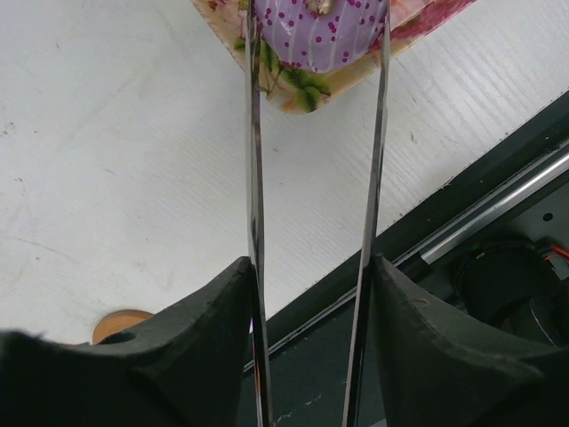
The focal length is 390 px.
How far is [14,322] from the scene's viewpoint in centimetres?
37.7

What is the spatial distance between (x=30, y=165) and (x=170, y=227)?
107mm

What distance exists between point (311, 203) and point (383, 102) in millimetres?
84

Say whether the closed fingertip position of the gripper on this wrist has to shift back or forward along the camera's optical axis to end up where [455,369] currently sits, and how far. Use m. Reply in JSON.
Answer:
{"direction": "back", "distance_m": 0.093}

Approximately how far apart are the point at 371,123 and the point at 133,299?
0.813 ft

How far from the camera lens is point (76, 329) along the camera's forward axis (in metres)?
0.370

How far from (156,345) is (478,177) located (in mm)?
243

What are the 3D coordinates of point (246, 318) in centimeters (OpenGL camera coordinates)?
(-1.2, -3.4, -12.4)

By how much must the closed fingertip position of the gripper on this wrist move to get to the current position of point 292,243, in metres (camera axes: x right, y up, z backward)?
(-0.004, -0.003, -0.141)

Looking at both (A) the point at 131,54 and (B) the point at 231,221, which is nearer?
(A) the point at 131,54

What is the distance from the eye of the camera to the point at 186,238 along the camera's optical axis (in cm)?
30.2

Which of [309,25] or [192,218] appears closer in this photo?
[309,25]

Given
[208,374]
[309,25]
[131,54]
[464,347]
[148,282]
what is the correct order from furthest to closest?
[148,282] → [131,54] → [309,25] → [208,374] → [464,347]

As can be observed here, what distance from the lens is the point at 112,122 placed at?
26.5 centimetres

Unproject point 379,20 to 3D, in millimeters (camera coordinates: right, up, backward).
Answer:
(47, 96, -188)

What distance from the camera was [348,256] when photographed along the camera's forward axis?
11.36 inches

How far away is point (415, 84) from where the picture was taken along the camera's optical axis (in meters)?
0.223

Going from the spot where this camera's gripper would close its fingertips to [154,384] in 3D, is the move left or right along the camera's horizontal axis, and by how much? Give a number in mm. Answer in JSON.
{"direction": "left", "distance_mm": 29}

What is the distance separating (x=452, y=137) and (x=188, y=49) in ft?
0.561

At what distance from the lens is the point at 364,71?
21.1 cm

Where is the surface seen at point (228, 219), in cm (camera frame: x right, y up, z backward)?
(-4.0, -0.4, -28.8)

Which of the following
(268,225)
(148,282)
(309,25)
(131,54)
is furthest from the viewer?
(148,282)

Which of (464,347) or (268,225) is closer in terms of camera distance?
(464,347)

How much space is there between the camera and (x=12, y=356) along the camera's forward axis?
3.5cm

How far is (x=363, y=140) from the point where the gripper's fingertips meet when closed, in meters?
0.123

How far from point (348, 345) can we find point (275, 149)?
0.188 m

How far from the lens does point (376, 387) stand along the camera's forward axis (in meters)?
0.350
